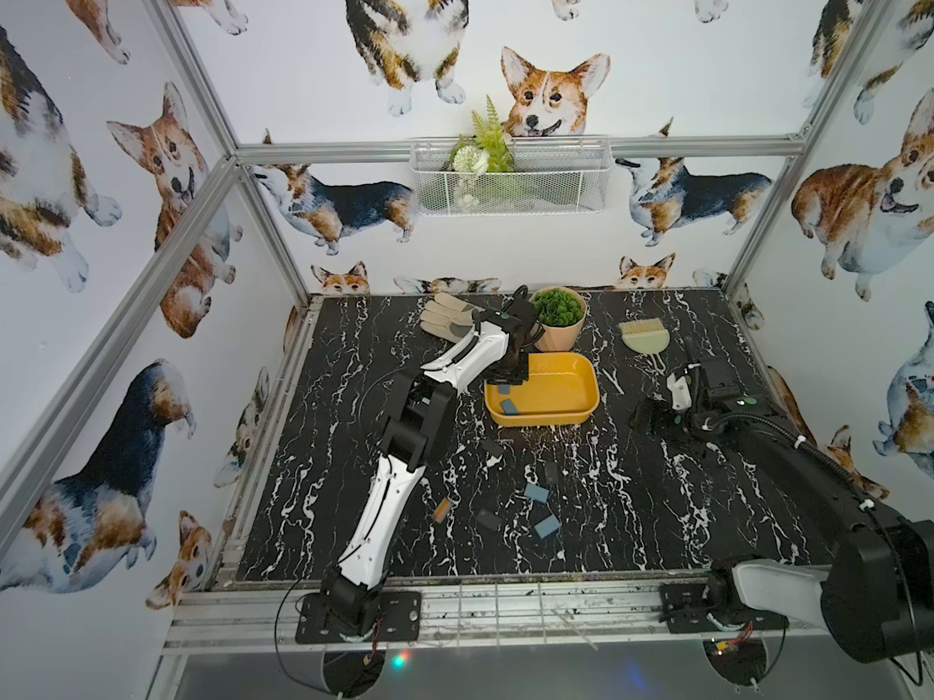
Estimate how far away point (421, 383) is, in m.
0.650
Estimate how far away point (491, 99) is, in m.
0.799
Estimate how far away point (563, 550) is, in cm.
82.4
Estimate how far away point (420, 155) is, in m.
0.931
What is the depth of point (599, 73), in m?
0.857
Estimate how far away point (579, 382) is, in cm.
104.6
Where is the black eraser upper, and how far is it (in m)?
(490, 444), 0.960 m
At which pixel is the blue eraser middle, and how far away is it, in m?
(535, 492), 0.891 m
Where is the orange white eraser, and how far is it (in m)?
(443, 509), 0.865 m
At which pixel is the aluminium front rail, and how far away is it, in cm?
(247, 618), 76.4 cm
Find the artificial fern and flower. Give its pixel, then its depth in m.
(482, 156), 0.833 m
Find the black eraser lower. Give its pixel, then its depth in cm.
(485, 517), 85.6 cm
